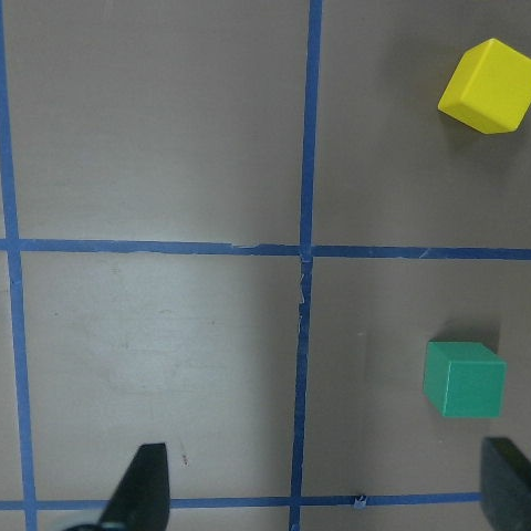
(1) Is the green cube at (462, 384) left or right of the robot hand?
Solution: right
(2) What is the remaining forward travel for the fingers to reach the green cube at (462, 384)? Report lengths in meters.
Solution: 0.251
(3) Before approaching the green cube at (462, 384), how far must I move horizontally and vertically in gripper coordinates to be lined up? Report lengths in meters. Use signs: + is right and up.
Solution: (0.136, -0.065)
